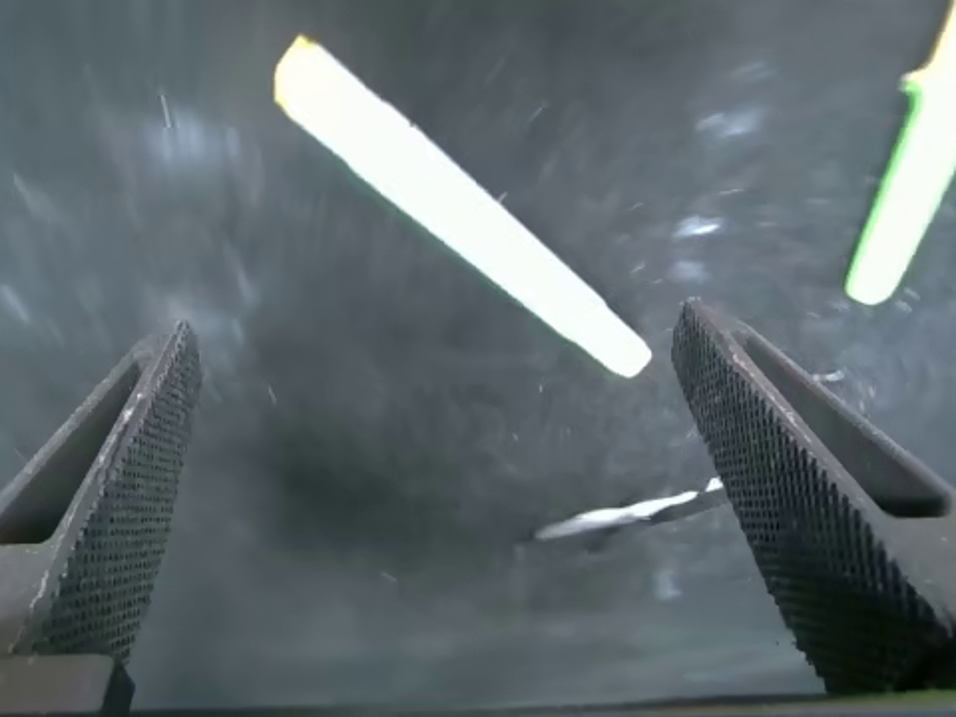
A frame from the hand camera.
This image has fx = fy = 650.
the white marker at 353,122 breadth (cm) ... 1.9
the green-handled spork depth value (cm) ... 21.2
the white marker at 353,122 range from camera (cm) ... 17.5
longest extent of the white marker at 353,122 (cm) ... 15.2
